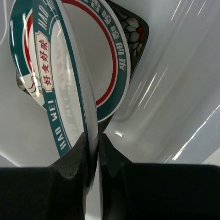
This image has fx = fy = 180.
To line up with the bin at column 184, row 82, the gripper must shift right.
In the pointing direction, the distance still to close between the jaws and the bin at column 184, row 82 is 100 millimeters.
The distance from the fingertips to the black floral plate at column 133, row 32 is 136 millimeters.
